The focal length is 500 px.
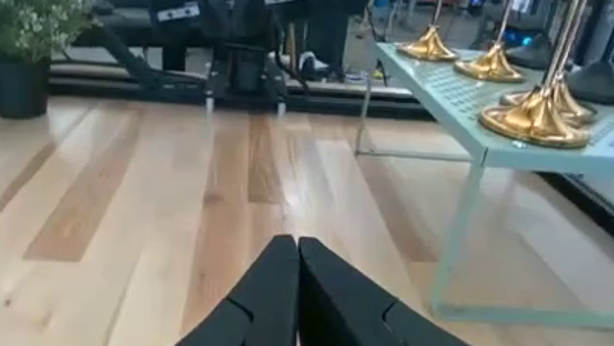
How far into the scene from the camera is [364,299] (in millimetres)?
76

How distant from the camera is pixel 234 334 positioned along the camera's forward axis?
6.3 cm

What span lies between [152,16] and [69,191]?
0.763 ft

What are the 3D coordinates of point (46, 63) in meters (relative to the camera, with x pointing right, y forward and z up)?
(-0.327, 0.591, 0.137)

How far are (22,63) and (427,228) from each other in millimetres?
498

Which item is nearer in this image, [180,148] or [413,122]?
[180,148]

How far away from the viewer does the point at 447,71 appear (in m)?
0.493

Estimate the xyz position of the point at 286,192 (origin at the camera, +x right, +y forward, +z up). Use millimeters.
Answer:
(-23, 518, -21)

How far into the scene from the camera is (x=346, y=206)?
1.667ft

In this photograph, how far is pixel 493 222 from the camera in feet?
1.708

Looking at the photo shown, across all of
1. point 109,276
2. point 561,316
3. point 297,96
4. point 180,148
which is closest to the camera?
point 109,276

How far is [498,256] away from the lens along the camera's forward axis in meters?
0.464

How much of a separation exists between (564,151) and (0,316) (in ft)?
1.220

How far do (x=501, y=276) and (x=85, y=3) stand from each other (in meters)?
0.538

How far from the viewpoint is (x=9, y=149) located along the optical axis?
51.9 cm

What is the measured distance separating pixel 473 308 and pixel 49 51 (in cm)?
51.9

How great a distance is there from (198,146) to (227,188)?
112 mm

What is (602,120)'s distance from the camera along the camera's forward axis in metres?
0.399

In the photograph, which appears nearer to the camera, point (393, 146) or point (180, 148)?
point (180, 148)

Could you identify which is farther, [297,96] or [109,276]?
[297,96]

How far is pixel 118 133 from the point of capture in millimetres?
598

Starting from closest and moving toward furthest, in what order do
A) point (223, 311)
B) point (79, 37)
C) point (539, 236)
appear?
point (223, 311) < point (539, 236) < point (79, 37)

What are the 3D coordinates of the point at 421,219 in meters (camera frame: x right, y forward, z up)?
(0.111, 0.506, -0.045)
